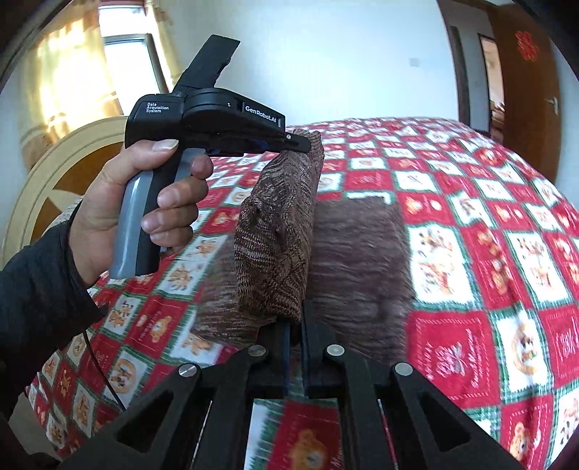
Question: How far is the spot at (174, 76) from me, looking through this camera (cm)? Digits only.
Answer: 118.4

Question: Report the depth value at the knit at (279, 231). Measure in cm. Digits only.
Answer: 13.2

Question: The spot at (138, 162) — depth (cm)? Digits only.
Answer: 11.2

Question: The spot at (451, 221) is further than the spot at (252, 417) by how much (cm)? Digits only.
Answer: 13.2

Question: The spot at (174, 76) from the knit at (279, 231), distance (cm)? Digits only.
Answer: 196.5

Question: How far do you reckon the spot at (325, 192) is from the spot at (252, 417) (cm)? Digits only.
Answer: 37.2

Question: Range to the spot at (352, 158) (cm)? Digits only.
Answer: 51.1

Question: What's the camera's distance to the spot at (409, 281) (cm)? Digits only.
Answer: 20.4

